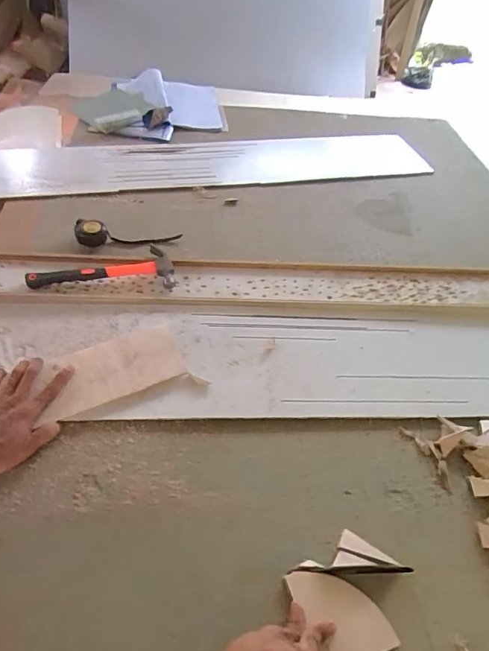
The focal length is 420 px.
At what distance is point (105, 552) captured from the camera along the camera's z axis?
52.1 cm

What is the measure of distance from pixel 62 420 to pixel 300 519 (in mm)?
360

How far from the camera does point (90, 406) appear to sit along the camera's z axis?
628 mm

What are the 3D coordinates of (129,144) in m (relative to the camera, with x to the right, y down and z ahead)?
(-0.310, -0.487, 1.087)

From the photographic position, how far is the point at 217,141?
1.171 meters

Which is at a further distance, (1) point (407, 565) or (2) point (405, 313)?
(2) point (405, 313)

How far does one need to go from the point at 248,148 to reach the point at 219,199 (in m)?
0.249

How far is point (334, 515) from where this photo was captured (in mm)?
600

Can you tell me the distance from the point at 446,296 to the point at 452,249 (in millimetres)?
186

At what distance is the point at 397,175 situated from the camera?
1147 mm

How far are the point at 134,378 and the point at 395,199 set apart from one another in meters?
0.800

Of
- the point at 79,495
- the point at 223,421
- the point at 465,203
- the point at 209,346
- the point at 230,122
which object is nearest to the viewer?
the point at 79,495

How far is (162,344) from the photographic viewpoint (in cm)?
69.5

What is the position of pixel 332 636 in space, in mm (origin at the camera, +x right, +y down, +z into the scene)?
(97, 345, 509)

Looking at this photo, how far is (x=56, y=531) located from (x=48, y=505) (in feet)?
0.114

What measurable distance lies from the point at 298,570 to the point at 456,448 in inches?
11.94

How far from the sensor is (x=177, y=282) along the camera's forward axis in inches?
31.77

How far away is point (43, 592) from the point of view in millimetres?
495

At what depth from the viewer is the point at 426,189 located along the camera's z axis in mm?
1123

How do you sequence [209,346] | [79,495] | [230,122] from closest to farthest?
[79,495] < [209,346] < [230,122]

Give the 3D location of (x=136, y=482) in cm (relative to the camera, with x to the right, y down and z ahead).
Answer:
(-14.8, 21.1, 58.6)

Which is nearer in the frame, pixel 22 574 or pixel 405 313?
pixel 22 574

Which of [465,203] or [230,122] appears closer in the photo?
[465,203]
